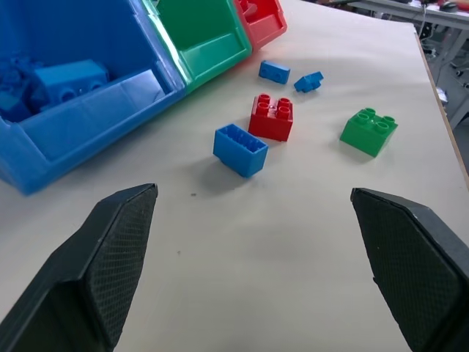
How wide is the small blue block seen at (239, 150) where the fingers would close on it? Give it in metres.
0.024
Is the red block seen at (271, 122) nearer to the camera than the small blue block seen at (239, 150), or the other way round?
small blue block
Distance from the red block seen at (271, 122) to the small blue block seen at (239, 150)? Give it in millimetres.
51
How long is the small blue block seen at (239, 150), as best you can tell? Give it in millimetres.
35
